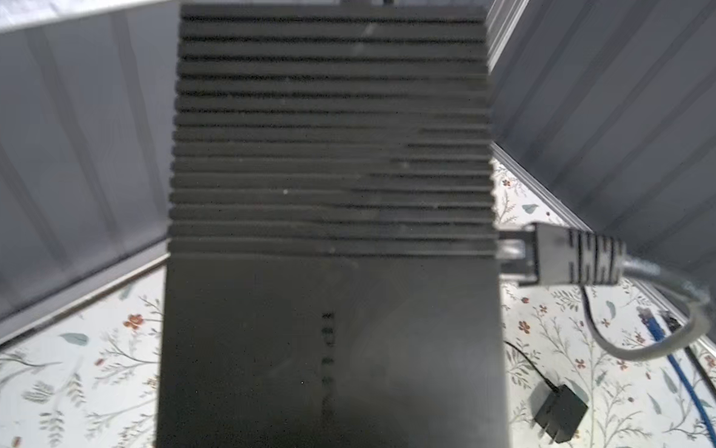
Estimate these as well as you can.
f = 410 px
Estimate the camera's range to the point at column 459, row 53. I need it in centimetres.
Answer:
Approximately 8.5 centimeters.
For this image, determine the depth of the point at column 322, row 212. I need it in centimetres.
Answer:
The depth is 7.8 centimeters.
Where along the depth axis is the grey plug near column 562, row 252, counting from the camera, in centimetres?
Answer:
Around 9.4 centimeters.
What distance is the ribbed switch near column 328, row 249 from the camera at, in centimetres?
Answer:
7.8 centimeters or so.
